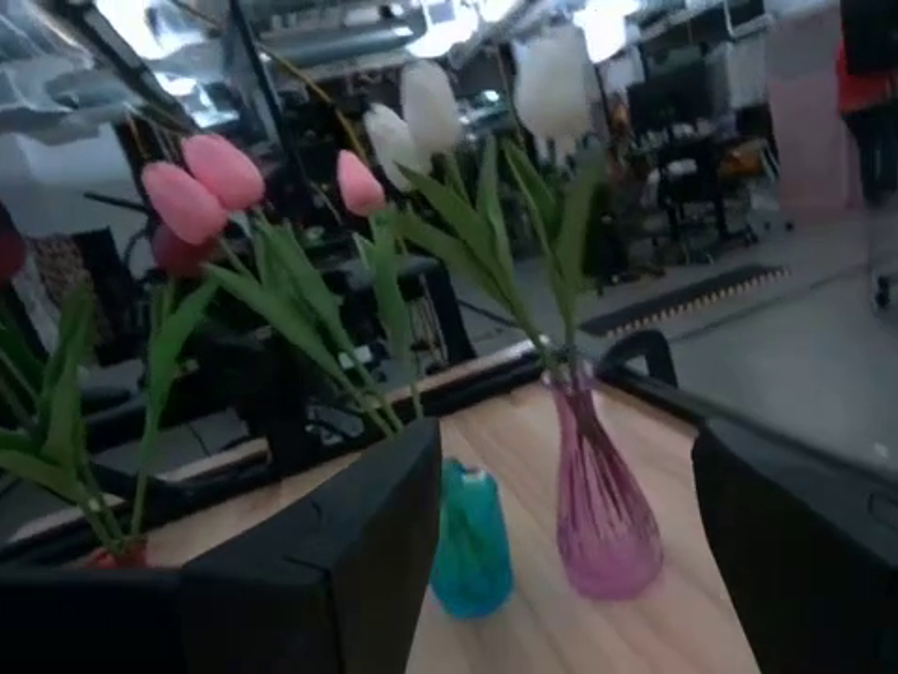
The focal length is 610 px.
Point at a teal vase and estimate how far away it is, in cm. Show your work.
Position in the image: (470, 564)
Edge pixels: (467, 619), (484, 472)
Size in pixels = √((484 − 467)² + (619 − 472)²) = 148 px
Real size ≈ 9.4 cm
Distance from the camera = focal length × real size ÷ size in pixels = 610 × 9.4 ÷ 148 = 38.7 cm
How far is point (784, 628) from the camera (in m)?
0.076
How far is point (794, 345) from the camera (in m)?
2.757
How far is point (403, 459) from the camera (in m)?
0.084
